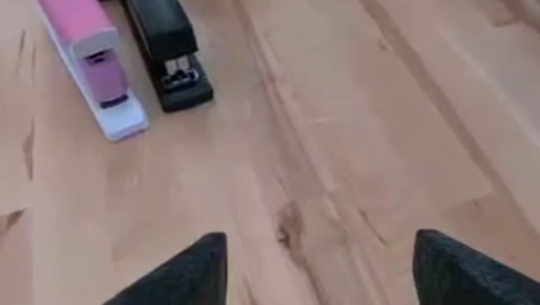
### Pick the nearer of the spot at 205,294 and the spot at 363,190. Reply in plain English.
Between the spot at 205,294 and the spot at 363,190, the one more in the foreground is the spot at 205,294.

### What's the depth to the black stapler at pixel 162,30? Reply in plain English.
From the viewpoint of this photo, the black stapler at pixel 162,30 is 311 mm away.

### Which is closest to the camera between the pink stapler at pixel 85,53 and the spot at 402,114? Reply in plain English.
In this photo, of the pink stapler at pixel 85,53 and the spot at 402,114, the one closer to the camera is the pink stapler at pixel 85,53.

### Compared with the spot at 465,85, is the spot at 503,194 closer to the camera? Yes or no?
Yes.

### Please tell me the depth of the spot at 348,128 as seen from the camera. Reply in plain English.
From where the picture was taken, the spot at 348,128 is about 325 mm away.

